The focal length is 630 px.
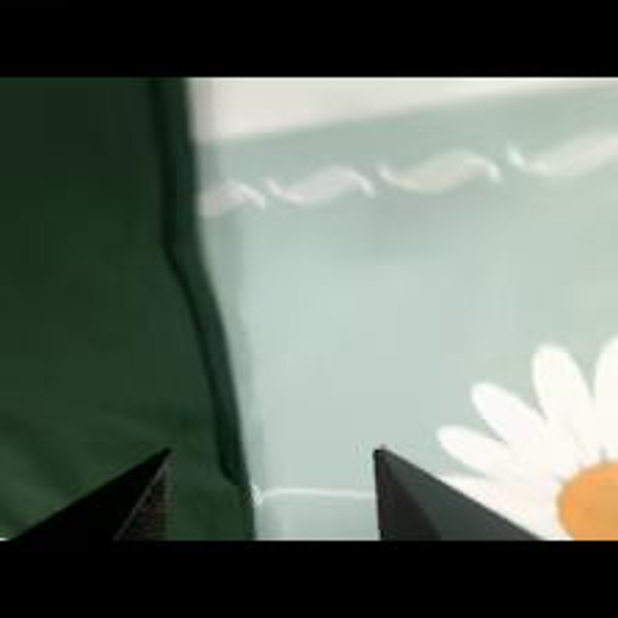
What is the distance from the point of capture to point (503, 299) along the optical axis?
200 millimetres

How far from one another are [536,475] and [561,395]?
0.109ft

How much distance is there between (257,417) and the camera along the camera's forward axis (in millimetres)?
255

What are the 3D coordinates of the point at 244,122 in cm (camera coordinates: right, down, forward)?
(-0.8, -7.2, 20.7)

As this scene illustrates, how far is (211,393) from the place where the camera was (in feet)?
0.845

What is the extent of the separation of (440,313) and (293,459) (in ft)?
0.288

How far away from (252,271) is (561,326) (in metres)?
0.104

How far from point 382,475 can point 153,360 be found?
115mm

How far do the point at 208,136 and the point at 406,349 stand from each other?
0.324 feet

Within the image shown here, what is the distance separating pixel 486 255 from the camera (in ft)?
0.644

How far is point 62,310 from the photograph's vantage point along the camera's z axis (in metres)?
0.266

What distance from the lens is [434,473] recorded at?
0.775ft

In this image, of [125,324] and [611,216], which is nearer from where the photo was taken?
[611,216]

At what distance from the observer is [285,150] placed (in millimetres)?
206

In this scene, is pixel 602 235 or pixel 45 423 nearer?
pixel 602 235

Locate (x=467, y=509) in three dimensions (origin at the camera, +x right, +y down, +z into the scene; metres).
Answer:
(0.046, 0.039, 0.148)

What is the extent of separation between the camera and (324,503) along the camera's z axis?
26.1cm

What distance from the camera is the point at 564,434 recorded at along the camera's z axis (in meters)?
0.211

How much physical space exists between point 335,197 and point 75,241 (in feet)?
0.348

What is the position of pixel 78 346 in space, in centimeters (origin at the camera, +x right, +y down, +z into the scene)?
(-8.2, 0.1, 27.2)
